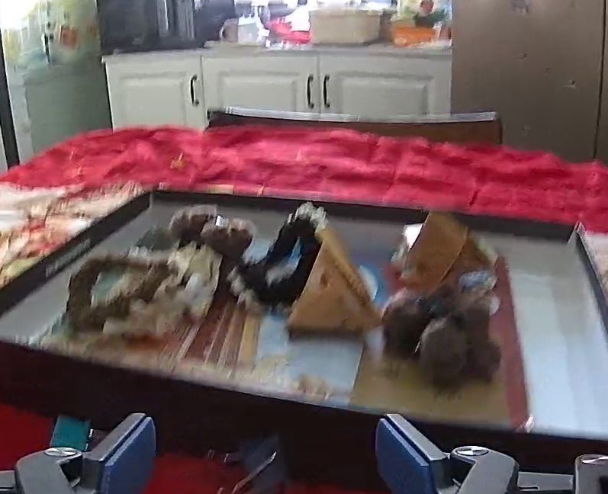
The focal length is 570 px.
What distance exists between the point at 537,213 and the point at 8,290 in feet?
1.38

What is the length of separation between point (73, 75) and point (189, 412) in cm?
224.1

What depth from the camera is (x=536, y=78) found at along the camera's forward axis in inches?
51.70

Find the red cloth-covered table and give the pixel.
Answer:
(345, 165)

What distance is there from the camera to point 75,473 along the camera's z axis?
0.282 ft

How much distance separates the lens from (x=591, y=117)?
1.29m

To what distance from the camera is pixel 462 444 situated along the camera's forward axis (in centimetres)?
18.3

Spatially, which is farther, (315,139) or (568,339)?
(315,139)

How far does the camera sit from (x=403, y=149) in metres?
0.64

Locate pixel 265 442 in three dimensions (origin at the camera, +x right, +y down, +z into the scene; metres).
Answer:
(-0.014, 0.074, 0.206)

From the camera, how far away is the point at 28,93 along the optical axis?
1.93 meters

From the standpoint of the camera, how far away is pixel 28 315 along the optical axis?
0.30 m

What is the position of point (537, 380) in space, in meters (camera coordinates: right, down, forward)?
(0.116, 0.063, 0.258)

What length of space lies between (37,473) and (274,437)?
0.14 metres

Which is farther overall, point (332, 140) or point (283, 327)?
point (332, 140)

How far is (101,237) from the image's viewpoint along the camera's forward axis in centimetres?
37.6

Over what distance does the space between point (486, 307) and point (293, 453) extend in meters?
0.12

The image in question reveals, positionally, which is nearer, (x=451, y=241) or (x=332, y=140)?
(x=451, y=241)
